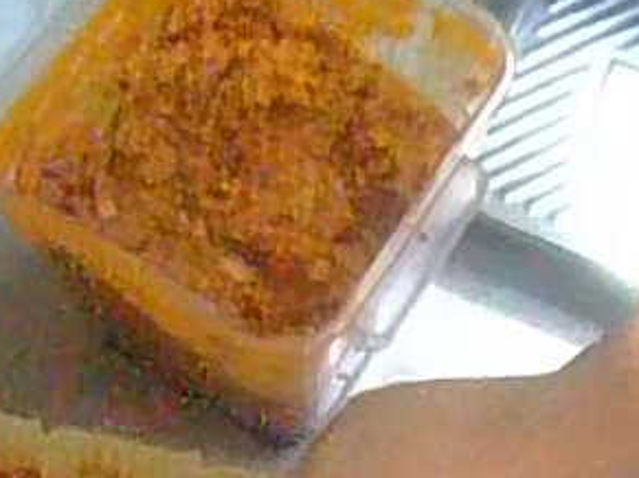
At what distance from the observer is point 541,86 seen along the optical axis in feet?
2.285

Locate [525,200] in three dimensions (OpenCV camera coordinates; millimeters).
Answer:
(109, -20, 672)

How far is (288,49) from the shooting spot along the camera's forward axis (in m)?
0.555

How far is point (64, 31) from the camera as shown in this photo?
0.549m

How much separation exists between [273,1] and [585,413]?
9.38 inches

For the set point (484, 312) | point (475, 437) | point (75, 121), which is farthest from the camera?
point (484, 312)

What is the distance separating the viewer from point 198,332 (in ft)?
1.845

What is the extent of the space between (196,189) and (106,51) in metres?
0.071

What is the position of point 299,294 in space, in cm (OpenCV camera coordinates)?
(-0.9, 2.4, 55.6)

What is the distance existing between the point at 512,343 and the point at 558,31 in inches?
7.28

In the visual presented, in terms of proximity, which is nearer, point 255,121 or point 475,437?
point 475,437

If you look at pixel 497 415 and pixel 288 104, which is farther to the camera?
pixel 288 104

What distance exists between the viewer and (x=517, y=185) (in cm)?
67.5

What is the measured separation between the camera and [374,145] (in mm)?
556

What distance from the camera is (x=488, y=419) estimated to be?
435 mm

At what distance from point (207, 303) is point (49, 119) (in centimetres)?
10.4

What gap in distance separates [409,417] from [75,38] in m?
0.224

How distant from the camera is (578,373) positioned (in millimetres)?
432

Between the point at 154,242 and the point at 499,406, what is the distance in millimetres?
187

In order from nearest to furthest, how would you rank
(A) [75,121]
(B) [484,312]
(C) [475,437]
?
1. (C) [475,437]
2. (A) [75,121]
3. (B) [484,312]

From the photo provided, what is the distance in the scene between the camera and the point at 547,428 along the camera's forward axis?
425mm

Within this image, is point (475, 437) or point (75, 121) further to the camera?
point (75, 121)

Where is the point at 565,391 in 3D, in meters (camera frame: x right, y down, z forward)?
(0.083, 0.052, 0.431)
